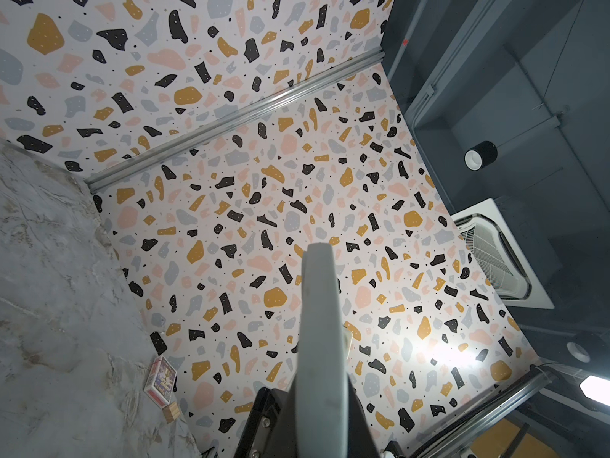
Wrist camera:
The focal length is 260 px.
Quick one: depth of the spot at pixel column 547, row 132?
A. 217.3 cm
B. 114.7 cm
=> A
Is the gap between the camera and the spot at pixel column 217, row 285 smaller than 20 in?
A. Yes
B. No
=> B
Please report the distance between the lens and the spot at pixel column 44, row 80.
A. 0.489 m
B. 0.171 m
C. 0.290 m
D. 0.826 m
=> A
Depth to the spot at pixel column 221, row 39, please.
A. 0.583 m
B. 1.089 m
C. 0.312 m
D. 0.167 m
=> A
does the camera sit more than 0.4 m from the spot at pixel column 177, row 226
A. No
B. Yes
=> B
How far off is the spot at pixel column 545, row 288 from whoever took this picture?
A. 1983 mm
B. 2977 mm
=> A
